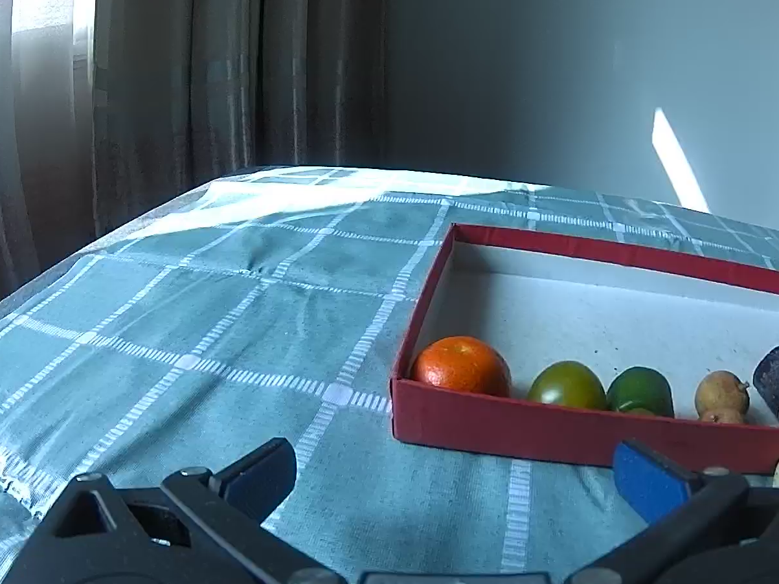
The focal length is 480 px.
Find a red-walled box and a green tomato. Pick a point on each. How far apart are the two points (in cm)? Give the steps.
Red-walled box: at (546, 299), depth ~ 31.9 cm
Green tomato: at (564, 384), depth ~ 19.5 cm
Offset across the image ~ 4.5 cm
Depth offset = 31.9 - 19.5 = 12.4 cm
Straight-line distance = sqrt(offset across the image**2 + depth offset**2) = sqrt(4.5**2 + 12.4**2) = 13.2 cm
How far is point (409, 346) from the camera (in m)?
0.214
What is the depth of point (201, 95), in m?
0.706
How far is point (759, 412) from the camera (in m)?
0.228
